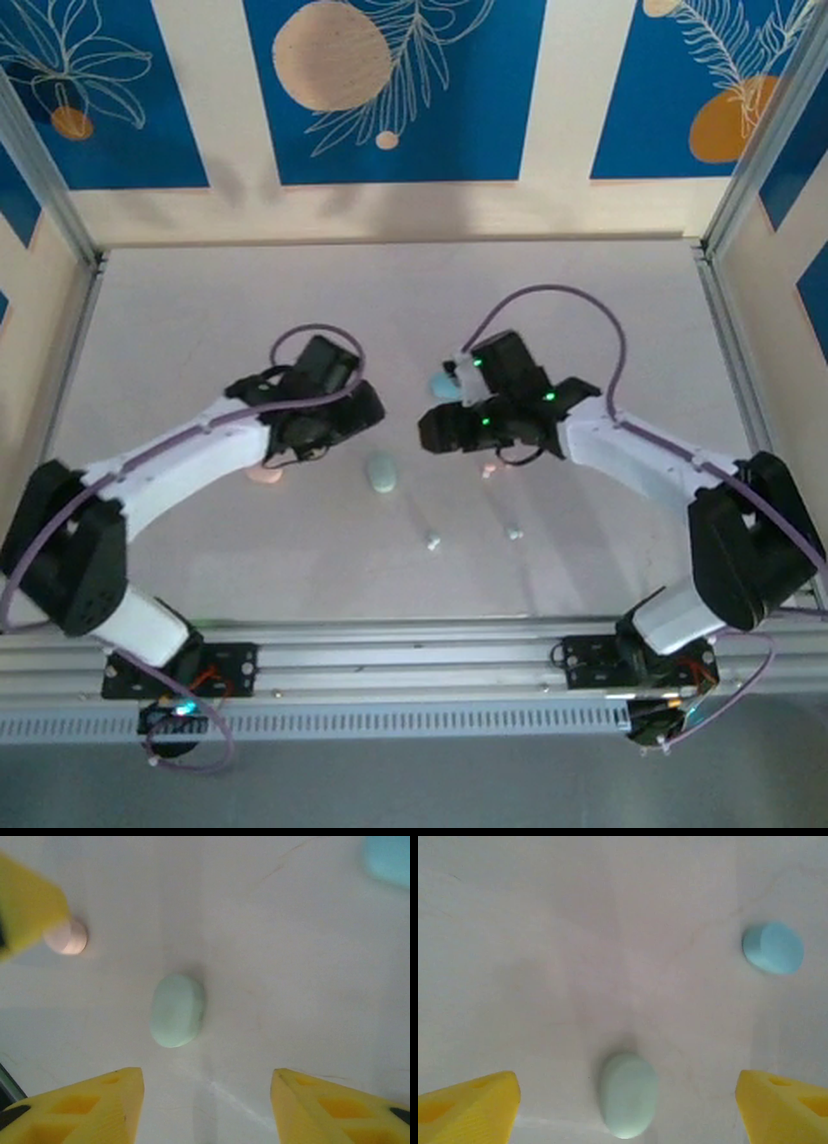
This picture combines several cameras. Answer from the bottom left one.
The side offset from the fingertips to the blue charging case at pixel (387, 858) works out to 10.0cm to the right.
In the gripper's frame, the blue charging case at pixel (387, 858) sits relative to its pointing line, up or down, at 7.5cm up.
Aiming the tool tip at the pink charging case at pixel (68, 936) without moving forward requires 15.1cm to the left and 0.1cm up.
Depth-wise, along the approach, the blue charging case at pixel (387, 858) lies in front of the fingers by 8.9cm.
The left/right displacement of the mint charging case at pixel (177, 1010) relative to the tool tip is 2.4cm to the left.
